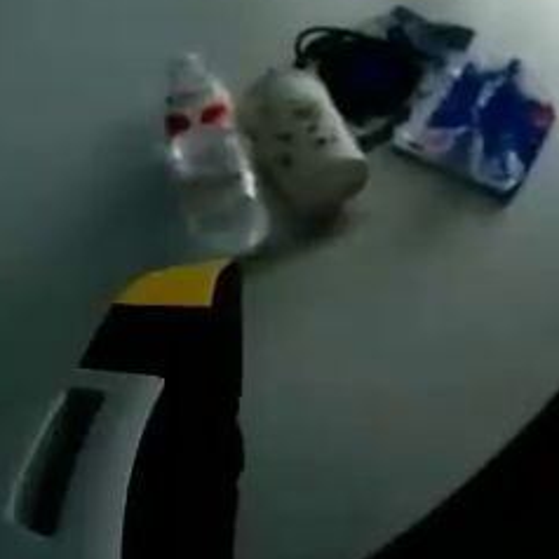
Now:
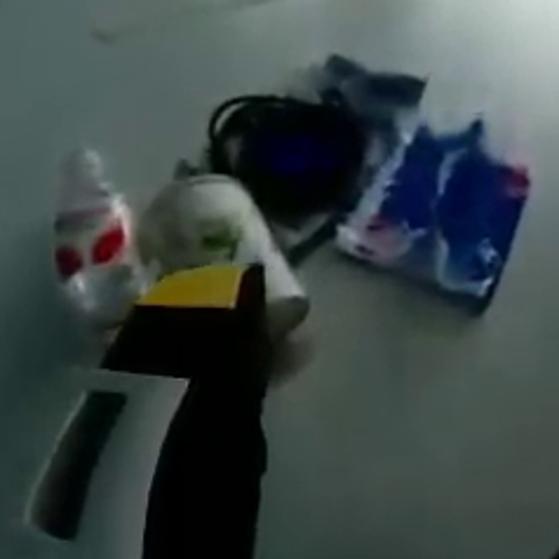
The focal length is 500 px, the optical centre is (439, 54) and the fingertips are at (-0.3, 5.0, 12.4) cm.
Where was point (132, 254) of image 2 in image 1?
[232, 122]
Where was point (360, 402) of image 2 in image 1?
[400, 259]
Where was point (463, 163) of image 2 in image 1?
[500, 90]
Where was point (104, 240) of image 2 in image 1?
[209, 111]
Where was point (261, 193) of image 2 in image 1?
[334, 98]
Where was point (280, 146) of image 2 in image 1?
[351, 67]
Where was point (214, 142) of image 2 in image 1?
[299, 57]
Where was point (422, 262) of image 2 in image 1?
[461, 159]
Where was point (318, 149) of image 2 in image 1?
[382, 71]
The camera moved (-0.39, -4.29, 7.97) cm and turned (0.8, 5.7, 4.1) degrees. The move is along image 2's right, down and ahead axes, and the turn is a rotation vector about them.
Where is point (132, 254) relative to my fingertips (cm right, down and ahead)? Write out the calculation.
Same point in image 1: (232, 122)
Lens distortion: too large to triangulate
Estimated depth ~ 19.7 cm
Right of the camera ~ -15.1 cm
Down from the camera ~ 9.9 cm
From the fingertips = (right, down, depth) - fingertips = (-15.1, 9.9, 19.7) - (-0.3, 5.0, 12.4) = (-14.8, 4.9, 7.3) cm
Between the fingers? no
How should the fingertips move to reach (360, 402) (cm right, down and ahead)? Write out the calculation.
Same point in image 1: (400, 259)
Lens distortion: too large to triangulate
Estimated depth ~ 20.8 cm
Right of the camera ~ -4.1 cm
Down from the camera ~ 17.9 cm
From the fingertips = (right, down, depth) - fingertips = (-4.1, 17.9, 20.8) - (-0.3, 5.0, 12.4) = (-3.8, 12.9, 8.4) cm
Between the fingers? no
